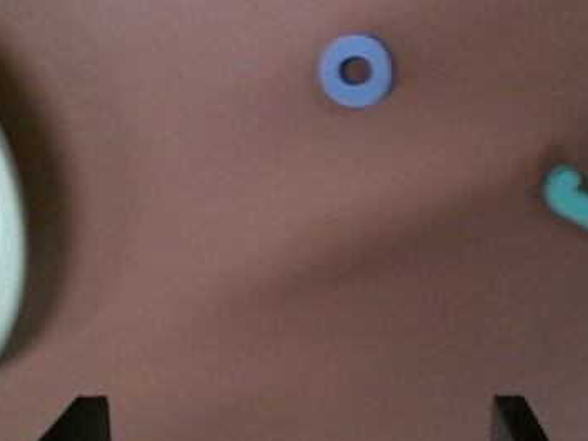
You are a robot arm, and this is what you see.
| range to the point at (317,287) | 26 cm. |
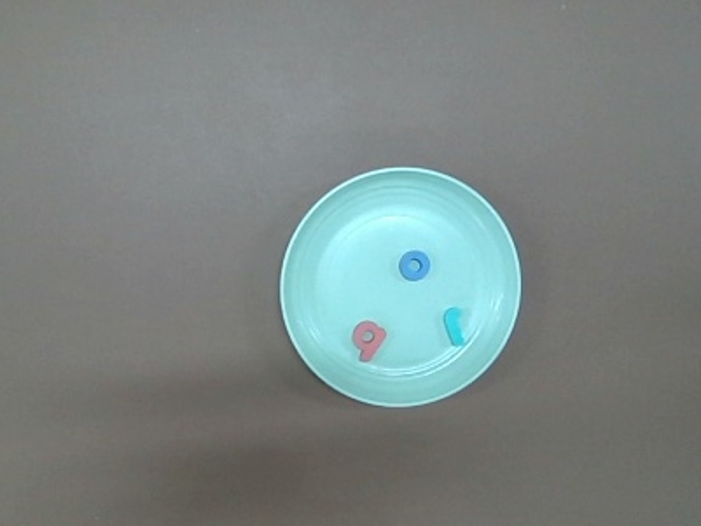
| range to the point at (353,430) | 59 cm. |
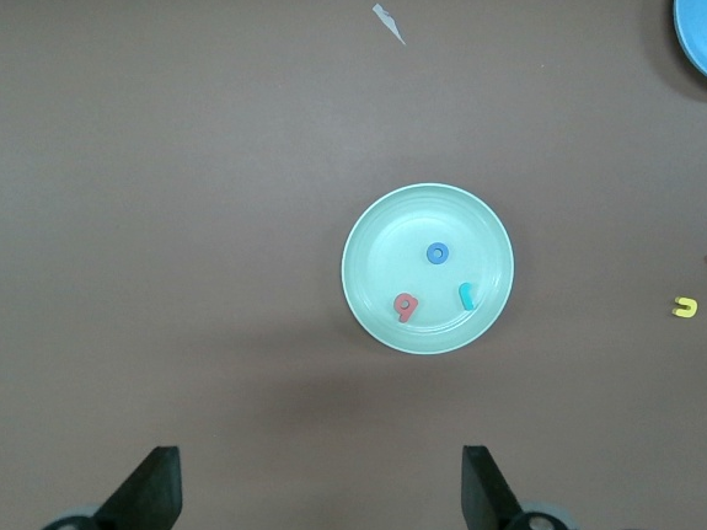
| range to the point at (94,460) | 59 cm. |
